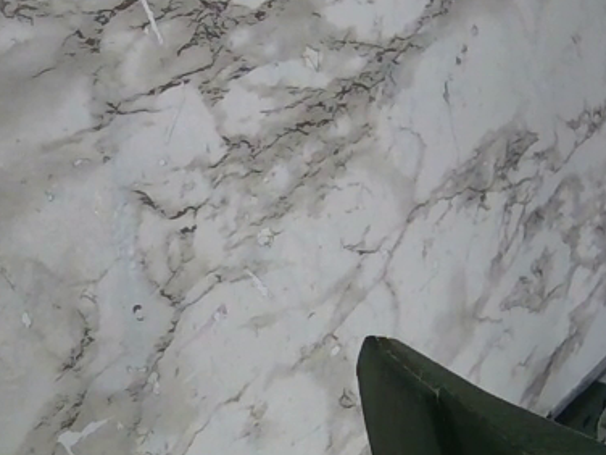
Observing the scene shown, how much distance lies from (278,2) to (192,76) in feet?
0.15

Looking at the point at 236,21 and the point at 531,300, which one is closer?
the point at 236,21

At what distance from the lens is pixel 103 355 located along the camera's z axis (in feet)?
0.69

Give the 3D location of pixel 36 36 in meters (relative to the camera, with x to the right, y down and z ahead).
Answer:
(-0.071, -0.051, 0.179)

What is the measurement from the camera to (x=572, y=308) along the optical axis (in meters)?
0.52

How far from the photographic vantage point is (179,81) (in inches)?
8.63

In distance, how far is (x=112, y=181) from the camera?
0.671ft

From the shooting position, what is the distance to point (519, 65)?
39.8 centimetres

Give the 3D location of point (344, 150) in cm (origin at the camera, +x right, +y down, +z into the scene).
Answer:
(1.5, -3.1, 29.1)

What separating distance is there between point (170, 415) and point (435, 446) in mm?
147

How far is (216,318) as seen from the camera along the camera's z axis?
0.25 m

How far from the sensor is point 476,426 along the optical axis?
99 mm

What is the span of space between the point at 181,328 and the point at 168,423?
0.03 metres

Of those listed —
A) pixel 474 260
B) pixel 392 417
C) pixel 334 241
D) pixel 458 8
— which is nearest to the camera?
pixel 392 417

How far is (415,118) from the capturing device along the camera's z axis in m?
0.33

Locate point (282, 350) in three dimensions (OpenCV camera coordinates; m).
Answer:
(-0.009, 0.049, 0.280)

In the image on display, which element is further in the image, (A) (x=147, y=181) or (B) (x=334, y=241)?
(B) (x=334, y=241)

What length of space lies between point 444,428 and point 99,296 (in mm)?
129

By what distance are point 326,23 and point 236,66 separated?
0.05 m

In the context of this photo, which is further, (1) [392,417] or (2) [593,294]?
(2) [593,294]

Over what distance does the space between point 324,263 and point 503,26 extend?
17.0 cm

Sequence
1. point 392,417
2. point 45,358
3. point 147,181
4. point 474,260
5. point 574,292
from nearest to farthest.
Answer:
point 392,417 → point 45,358 → point 147,181 → point 474,260 → point 574,292

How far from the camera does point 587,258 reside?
0.53 meters
